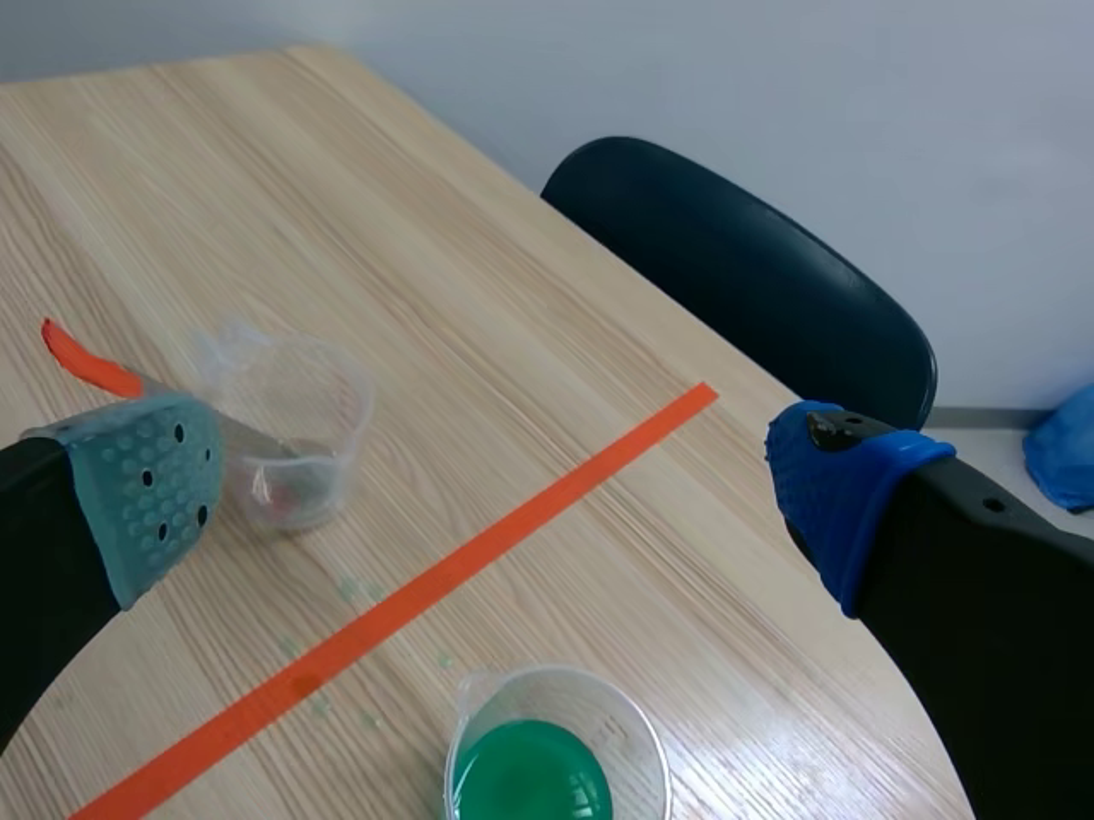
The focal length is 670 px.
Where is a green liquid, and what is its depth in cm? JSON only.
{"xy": [525, 769], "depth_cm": 33.0}
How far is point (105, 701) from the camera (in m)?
0.323
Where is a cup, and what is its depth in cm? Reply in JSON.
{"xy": [298, 393], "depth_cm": 46.4}
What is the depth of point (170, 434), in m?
0.095
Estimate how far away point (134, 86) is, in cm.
67.2
